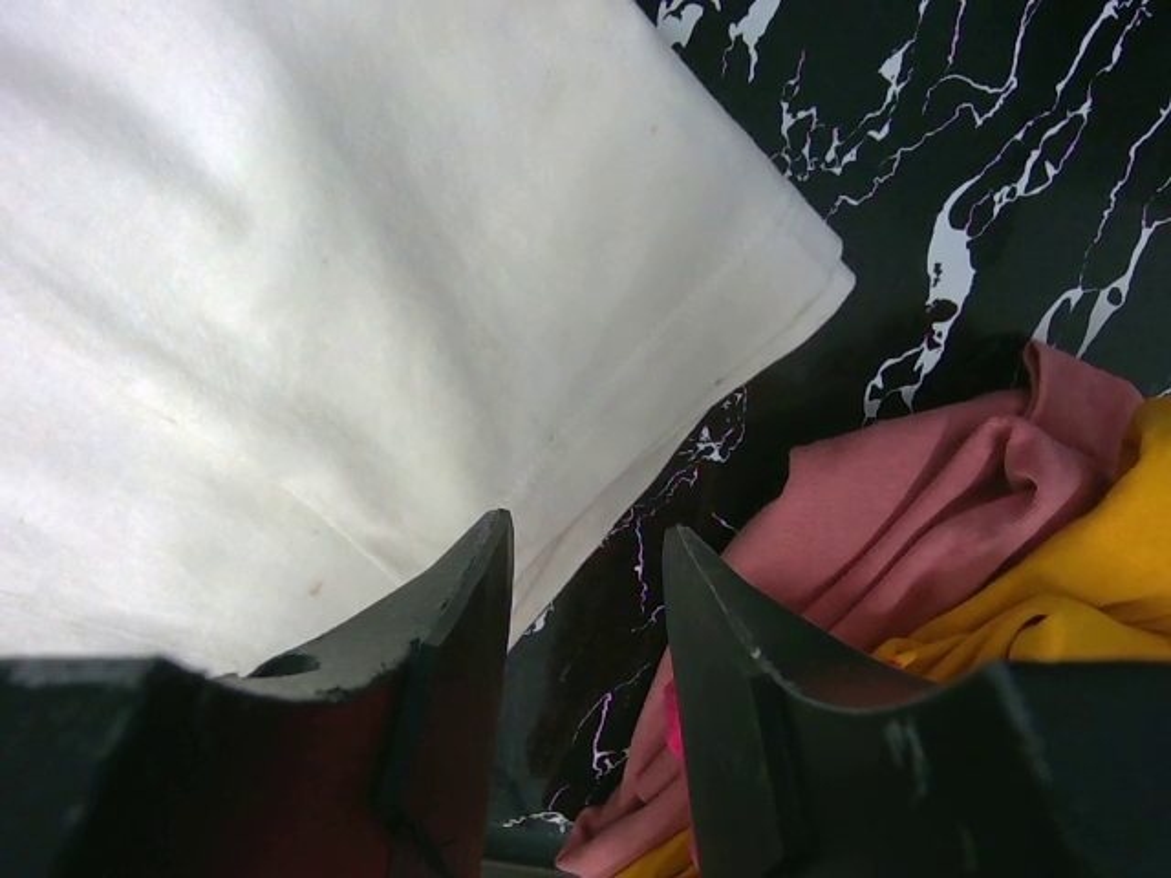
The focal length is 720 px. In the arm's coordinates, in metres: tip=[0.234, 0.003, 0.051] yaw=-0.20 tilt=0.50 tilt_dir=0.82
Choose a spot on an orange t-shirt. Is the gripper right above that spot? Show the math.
Orange t-shirt: at (1080, 586)
Where the gripper would land: (548, 468)
Offset right in the picture ≈ 0.123 m
Offset up in the picture ≈ -0.028 m
Picture right, in the arm's axes = (cos(yaw), sin(yaw)) = (cos(-0.20), sin(-0.20)) = (0.980, -0.199)
Picture up, in the arm's axes = (-sin(yaw), cos(yaw)) = (0.199, 0.980)
Move = offset right × picture right + offset up × picture up = 0.123 × (0.980, -0.199) + (-0.028) × (0.199, 0.980) = (0.115, -0.052) m
New position = tip + move = (0.234, 0.003) + (0.115, -0.052) = (0.349, -0.049) m
Distance to move = √(0.115² + (-0.052)²) = 0.126 m
Lined up (within 0.02 m)? 0.126 ≥ 0.02, so no
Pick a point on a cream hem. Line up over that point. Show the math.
Cream hem: at (791, 315)
Where the gripper would land: (548, 468)
Offset right in the picture ≈ 0.054 m
Offset up in the picture ≈ 0.037 m
Picture right, in the arm's axes = (cos(yaw), sin(yaw)) = (cos(-0.20), sin(-0.20)) = (0.980, -0.199)
Picture up, in the arm's axes = (-sin(yaw), cos(yaw)) = (0.199, 0.980)
Move = offset right × picture right + offset up × picture up = 0.054 × (0.980, -0.199) + 0.037 × (0.199, 0.980) = (0.060, 0.026) m
New position = tip + move = (0.234, 0.003) + (0.060, 0.026) = (0.294, 0.029) m
Distance to move = √(0.060² + 0.026²) = 0.065 m
Lined up before moving (within 0.02 m)? 0.065 ≥ 0.02, so no
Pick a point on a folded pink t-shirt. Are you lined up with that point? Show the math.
Folded pink t-shirt: at (879, 531)
Where the gripper would land: (548, 468)
Offset right in the picture ≈ 0.089 m
Offset up in the picture ≈ -0.027 m
Picture right, in the arm's axes = (cos(yaw), sin(yaw)) = (cos(-0.20), sin(-0.20)) = (0.980, -0.199)
Picture up, in the arm's axes = (-sin(yaw), cos(yaw)) = (0.199, 0.980)
Move = offset right × picture right + offset up × picture up = 0.089 × (0.980, -0.199) + (-0.027) × (0.199, 0.980) = (0.082, -0.044) m
New position = tip + move = (0.234, 0.003) + (0.082, -0.044) = (0.316, -0.041) m
Distance to move = √(0.082² + (-0.044)²) = 0.093 m
Lined up (within 0.02 m)? 0.093 ≥ 0.02, so no
